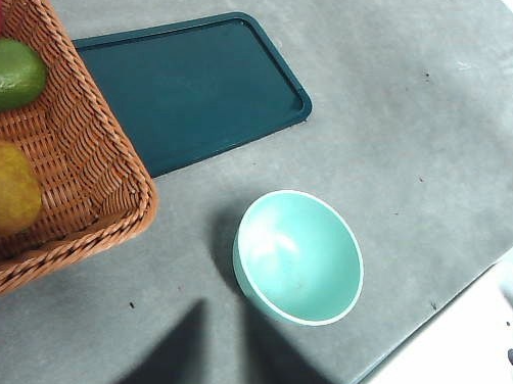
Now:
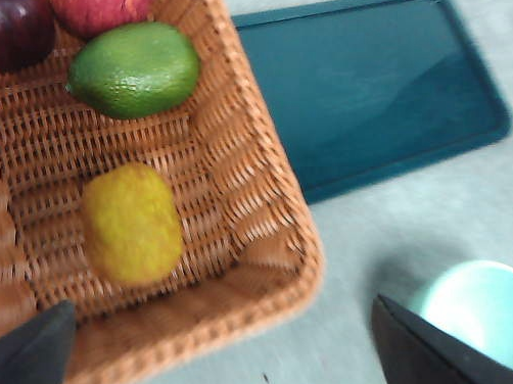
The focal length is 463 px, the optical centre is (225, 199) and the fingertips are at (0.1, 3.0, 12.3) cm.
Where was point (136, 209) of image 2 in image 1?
out of view
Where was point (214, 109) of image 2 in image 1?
[62, 103]
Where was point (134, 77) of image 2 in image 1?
out of view
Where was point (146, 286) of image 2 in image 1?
[17, 240]
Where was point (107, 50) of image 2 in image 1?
out of view
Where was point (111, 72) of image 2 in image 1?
out of view
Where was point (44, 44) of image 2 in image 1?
out of view
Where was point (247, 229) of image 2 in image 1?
[101, 190]
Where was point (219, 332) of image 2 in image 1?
[74, 249]
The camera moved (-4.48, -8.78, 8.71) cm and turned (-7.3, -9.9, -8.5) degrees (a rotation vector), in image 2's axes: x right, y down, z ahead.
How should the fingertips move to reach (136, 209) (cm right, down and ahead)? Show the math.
Same point in image 1: out of view, so can't triangulate
Estimated depth ≈ 25.4 cm
Right of the camera = (x − centre x) × depth / focal length = (136 − 225) × 25.4 / 463 = -4.9 cm
Down from the camera = (y − centre y) × depth / focal length = (209 − 199) × 25.4 / 463 = 0.5 cm
Offset = (right, down, depth) − fingertips = (-4.9, 0.5, 25.4) − (0.1, 3.0, 12.3) = (-5.0, -2.5, 13.1) cm
Between the fingers? no
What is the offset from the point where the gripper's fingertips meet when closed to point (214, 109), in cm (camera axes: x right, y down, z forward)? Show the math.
Same point in image 1: (62, 103)
Lens distortion: small
With the camera's turn undone = (62, 103) rotated by (7.3, 9.9, 8.5) degrees = (163, 28)
Disparity in y = 28 − 109 = -81 px
Pixels from centre = 28 − 199 = -171 px
Depth = (focal length × move down − pixels from centre × move ahead) / disparity = (463 × (-8.78) − (-171) × 8.71) / (-81) = (-4065.14 − (-1489.41)) / (-81) = -2575.73 / (-81) = 31.8 cm
Right of the camera = (x − centre x) × depth / focal length = (214 − 225) × 31.8 / 463 = -0.8 cm
Down from the camera = (y − centre y) × depth / focal length = (109 − 199) × 31.8 / 463 = -6.2 cm
Offset = (right, down, depth) − fingertips = (-0.8, -6.2, 31.8) − (0.1, 3.0, 12.3) = (-0.9, -9.2, 19.5) cm
Between the fingers? no
